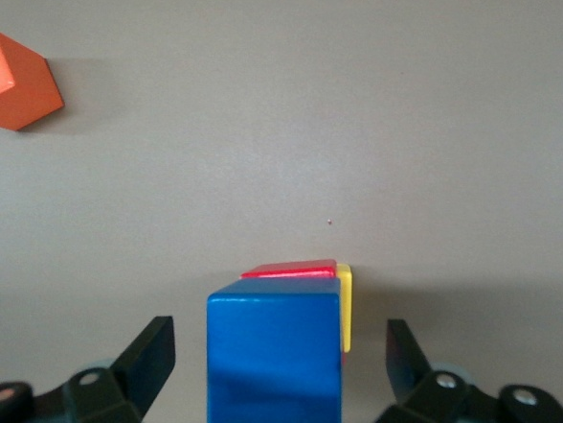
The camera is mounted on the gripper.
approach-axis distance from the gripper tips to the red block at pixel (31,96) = 0.14 m
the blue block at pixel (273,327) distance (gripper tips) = 0.03 m
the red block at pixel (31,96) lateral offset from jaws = 0.20 m left
